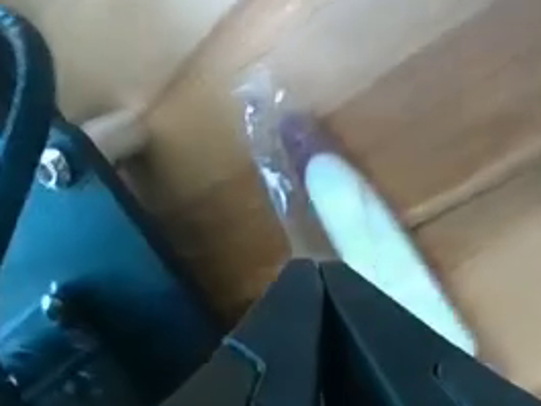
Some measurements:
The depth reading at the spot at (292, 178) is 14 cm.
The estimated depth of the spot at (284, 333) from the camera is 8 cm.
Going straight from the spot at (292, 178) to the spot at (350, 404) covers 6 cm.
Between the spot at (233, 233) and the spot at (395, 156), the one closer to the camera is the spot at (395, 156).
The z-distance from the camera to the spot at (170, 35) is 14 cm.
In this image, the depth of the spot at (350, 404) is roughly 8 cm.
